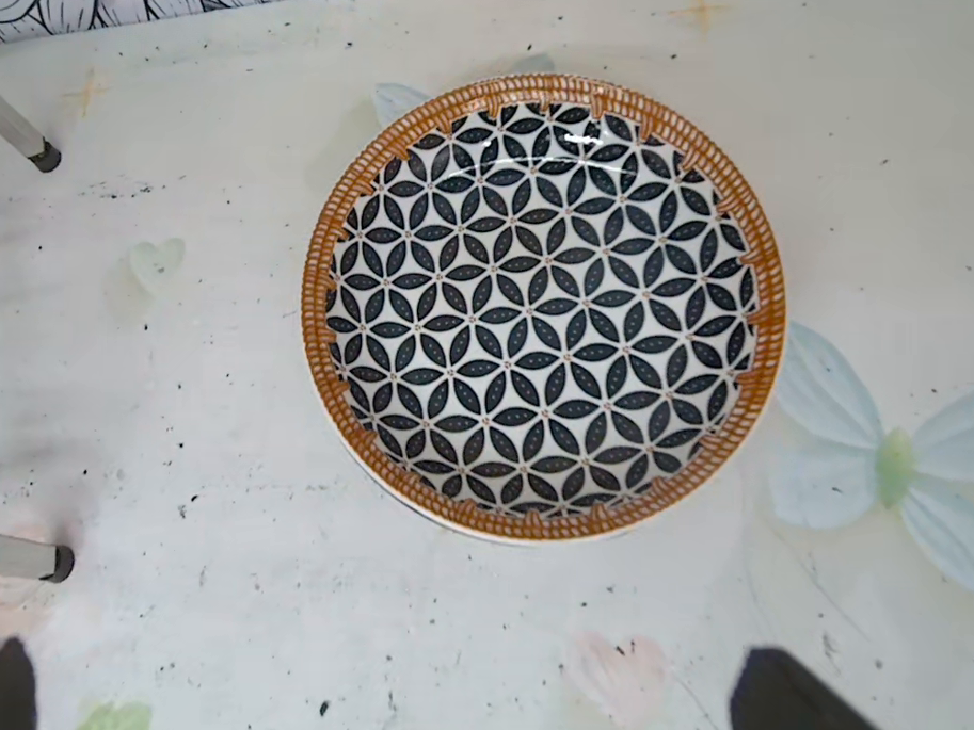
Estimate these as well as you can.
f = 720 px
**will need to grip the patterned plate, how wide is it
Tell me briefly.**
The true width of the patterned plate is 0.200 m.

